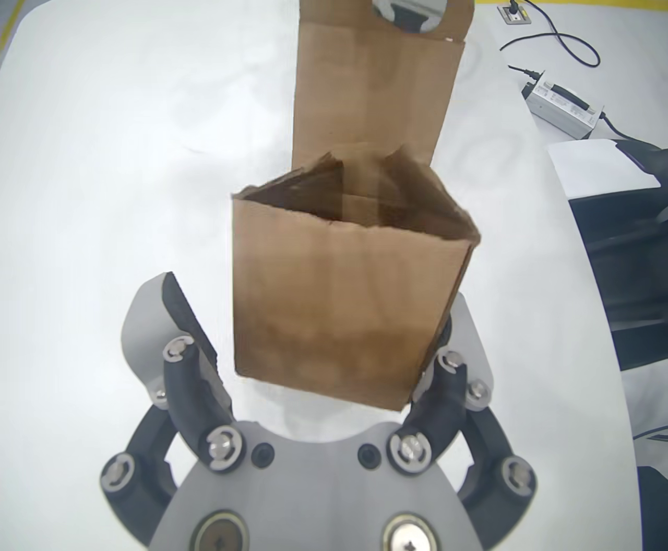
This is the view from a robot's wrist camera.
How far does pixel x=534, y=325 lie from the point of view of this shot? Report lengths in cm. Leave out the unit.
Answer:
17.6
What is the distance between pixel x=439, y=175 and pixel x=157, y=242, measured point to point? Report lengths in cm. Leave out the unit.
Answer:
23.9
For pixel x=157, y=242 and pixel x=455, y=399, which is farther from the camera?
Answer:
pixel x=157, y=242
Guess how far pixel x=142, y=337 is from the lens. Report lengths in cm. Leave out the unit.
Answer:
7.8
